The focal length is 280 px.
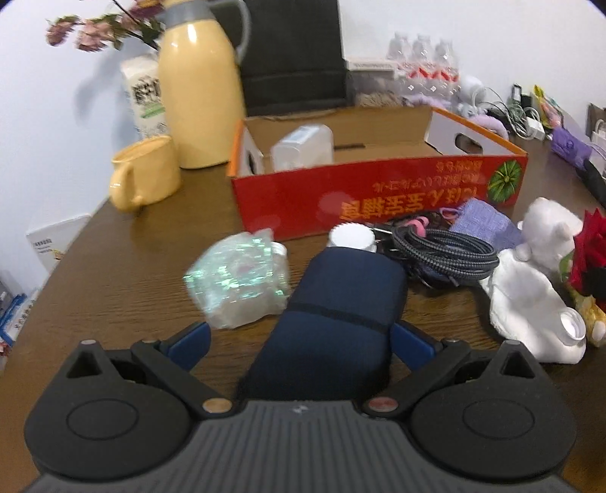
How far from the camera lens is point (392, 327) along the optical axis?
154 mm

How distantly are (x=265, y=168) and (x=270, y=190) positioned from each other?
191 mm

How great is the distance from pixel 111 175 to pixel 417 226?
824mm

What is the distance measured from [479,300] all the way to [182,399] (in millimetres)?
208

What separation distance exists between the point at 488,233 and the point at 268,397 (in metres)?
0.230

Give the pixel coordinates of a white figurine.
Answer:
[547,233]

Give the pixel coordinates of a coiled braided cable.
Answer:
(443, 250)

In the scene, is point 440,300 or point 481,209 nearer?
point 440,300

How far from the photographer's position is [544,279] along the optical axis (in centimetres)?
16.4

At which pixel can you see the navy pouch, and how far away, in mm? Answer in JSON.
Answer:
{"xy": [333, 315], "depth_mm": 159}

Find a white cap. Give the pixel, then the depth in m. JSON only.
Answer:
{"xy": [352, 237], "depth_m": 0.231}

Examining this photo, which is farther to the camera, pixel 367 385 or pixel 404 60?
pixel 404 60

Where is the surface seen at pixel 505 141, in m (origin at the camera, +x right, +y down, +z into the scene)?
(0.256, -0.141, 0.267)

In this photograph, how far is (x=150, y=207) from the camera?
355 millimetres

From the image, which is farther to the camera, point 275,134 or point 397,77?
point 397,77

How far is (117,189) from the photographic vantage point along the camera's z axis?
292mm

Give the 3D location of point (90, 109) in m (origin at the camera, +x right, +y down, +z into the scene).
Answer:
(-0.582, -0.395, 0.541)

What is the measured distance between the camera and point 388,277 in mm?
182

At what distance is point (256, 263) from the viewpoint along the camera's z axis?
162 millimetres

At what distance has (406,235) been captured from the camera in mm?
211

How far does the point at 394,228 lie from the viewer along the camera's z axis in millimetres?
223
